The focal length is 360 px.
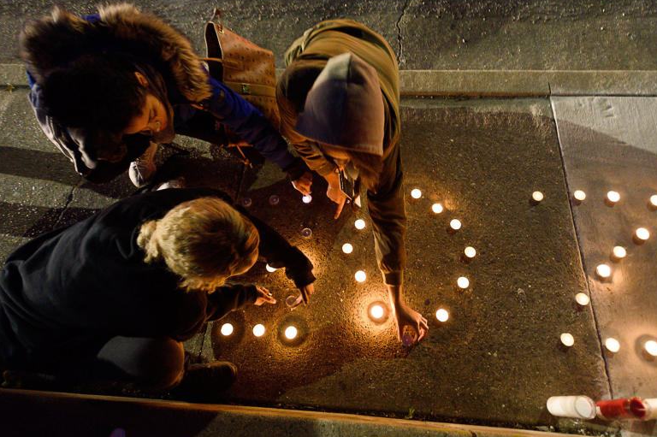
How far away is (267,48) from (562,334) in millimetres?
3941

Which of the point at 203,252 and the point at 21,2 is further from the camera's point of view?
the point at 21,2

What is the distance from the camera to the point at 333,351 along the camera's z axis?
101 inches

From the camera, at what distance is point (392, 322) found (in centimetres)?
260

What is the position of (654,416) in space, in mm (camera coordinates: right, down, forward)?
(1866, 1130, 1891)

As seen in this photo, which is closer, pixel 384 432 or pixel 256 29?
pixel 384 432

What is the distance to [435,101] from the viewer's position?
3.41m

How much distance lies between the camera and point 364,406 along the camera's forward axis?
2356mm

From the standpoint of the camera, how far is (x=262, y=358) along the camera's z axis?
2593 millimetres

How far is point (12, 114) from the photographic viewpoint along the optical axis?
3.94m

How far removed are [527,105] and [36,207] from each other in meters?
4.57

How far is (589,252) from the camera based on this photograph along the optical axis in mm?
2604

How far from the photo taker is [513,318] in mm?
2469

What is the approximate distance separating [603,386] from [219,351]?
2643mm

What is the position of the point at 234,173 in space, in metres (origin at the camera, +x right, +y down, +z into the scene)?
(-0.84, -0.41, 3.34)

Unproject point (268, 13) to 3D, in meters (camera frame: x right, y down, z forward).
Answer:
(-0.68, -2.38, 4.28)

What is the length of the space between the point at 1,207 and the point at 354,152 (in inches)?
146

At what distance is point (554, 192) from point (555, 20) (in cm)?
220

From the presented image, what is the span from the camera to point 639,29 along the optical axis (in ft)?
11.7

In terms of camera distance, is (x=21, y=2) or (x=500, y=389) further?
(x=21, y=2)

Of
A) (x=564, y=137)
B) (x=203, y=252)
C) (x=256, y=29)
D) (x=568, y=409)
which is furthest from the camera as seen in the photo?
(x=256, y=29)

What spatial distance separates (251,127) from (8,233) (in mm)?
2514

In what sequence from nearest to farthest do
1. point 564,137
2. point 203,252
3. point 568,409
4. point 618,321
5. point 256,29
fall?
point 203,252 < point 568,409 < point 618,321 < point 564,137 < point 256,29
